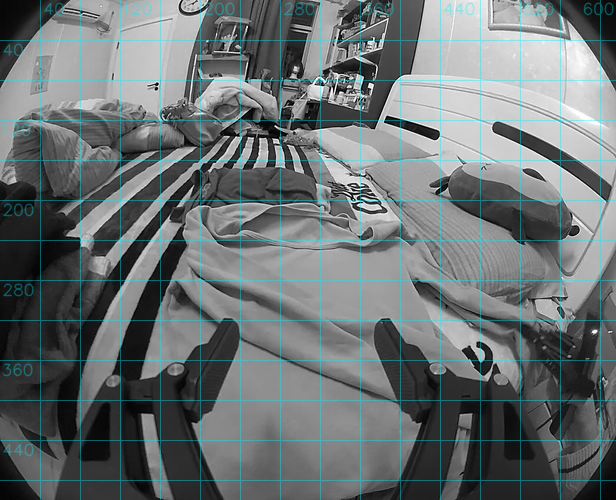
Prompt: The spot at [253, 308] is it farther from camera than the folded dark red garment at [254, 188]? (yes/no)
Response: no

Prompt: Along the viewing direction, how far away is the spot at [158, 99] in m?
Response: approximately 2.026m

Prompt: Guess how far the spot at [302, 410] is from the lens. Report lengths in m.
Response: approximately 0.180m

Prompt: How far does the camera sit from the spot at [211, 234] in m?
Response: approximately 0.342m

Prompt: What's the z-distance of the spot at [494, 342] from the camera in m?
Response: approximately 0.264m

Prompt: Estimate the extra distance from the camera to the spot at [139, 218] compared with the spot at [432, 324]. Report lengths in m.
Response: approximately 0.107m

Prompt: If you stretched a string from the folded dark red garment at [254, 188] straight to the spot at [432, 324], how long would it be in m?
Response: approximately 0.375m

